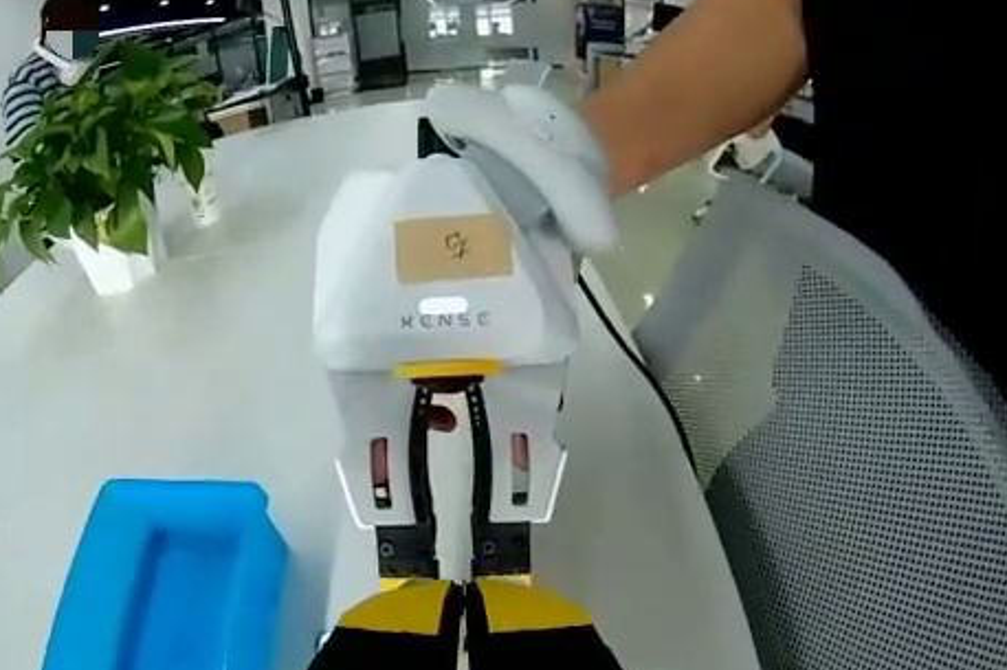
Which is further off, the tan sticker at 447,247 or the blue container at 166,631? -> The blue container
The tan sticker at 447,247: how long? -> Approximately 29 mm
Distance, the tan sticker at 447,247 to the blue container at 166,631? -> Approximately 260 mm
